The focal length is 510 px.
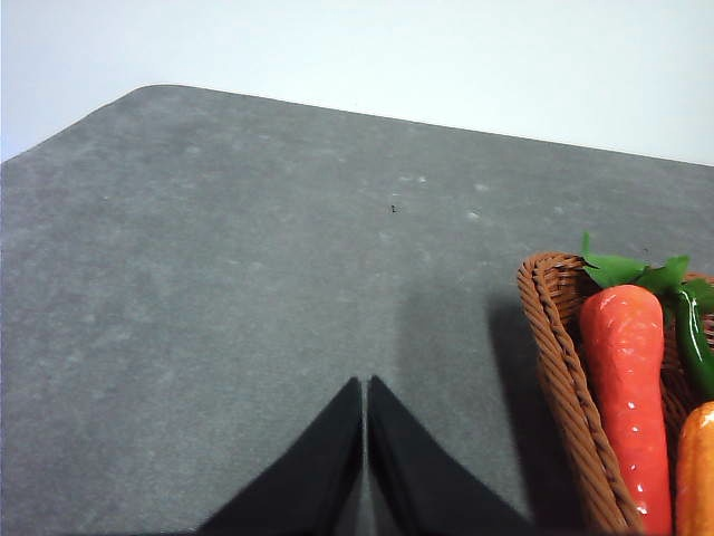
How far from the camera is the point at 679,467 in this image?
0.23 meters

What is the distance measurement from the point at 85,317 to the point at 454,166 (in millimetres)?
433

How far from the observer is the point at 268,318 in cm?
32.8

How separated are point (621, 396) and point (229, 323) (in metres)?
0.22

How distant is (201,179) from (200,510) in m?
0.33

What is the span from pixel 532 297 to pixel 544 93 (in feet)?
1.68

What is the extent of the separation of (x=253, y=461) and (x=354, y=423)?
0.531 feet

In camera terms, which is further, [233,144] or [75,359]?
[233,144]

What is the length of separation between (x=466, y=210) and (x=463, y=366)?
0.23 meters

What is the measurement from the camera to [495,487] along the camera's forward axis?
24.7 centimetres

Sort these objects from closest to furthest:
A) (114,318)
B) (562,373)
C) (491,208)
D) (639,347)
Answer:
(562,373), (639,347), (114,318), (491,208)

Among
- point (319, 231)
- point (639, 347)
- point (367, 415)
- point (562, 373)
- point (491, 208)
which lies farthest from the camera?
point (491, 208)

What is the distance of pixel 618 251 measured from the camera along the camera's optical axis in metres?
0.47

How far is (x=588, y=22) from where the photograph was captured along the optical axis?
2.110 ft

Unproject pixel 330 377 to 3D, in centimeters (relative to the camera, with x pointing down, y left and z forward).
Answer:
(6.4, 2.4, 29.3)

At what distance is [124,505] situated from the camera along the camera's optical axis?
0.704 ft

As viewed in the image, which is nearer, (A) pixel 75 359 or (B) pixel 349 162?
(A) pixel 75 359

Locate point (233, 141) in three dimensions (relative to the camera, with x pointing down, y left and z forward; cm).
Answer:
(-14.3, 15.7, 57.8)

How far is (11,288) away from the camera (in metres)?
0.32

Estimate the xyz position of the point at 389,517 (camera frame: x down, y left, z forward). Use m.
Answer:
(0.041, -0.003, 0.084)

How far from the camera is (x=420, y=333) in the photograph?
1.107ft

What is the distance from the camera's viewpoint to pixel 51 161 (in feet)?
1.52

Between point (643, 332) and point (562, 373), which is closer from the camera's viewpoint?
point (562, 373)
